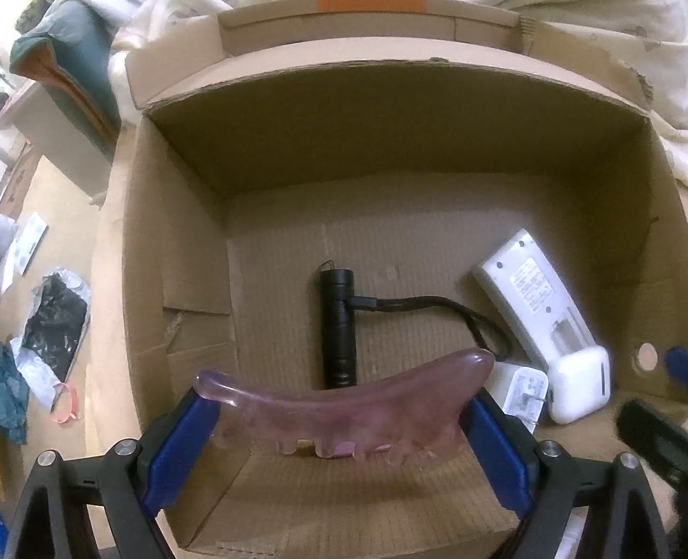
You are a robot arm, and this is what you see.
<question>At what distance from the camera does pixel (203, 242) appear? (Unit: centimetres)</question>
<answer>Approximately 16.0 centimeters.</answer>
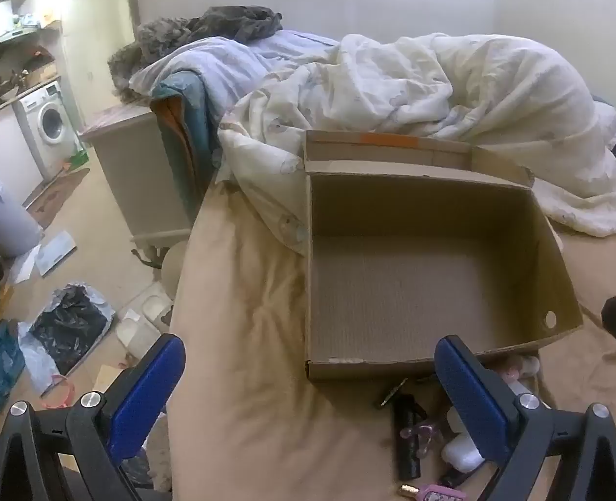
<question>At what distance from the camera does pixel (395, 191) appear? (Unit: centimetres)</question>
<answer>Approximately 31.4 centimeters.</answer>
